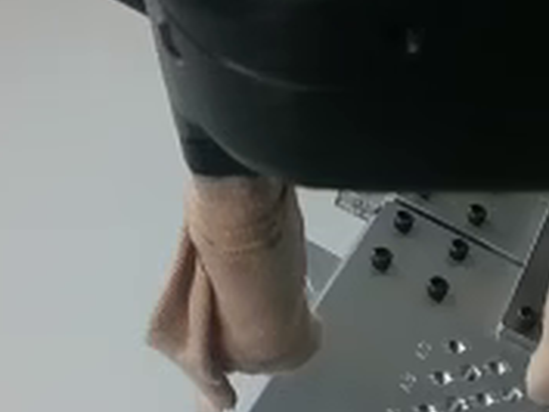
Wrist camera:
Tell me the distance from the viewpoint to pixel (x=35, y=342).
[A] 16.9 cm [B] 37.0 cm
B
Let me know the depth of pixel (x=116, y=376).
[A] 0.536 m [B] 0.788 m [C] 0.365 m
C
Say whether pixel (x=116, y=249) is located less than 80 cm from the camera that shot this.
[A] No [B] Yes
B
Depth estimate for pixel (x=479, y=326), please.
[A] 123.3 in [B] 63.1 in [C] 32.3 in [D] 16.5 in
D
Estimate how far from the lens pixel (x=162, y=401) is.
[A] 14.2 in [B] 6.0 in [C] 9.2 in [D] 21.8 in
A
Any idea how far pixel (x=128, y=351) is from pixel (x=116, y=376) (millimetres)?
13 mm.
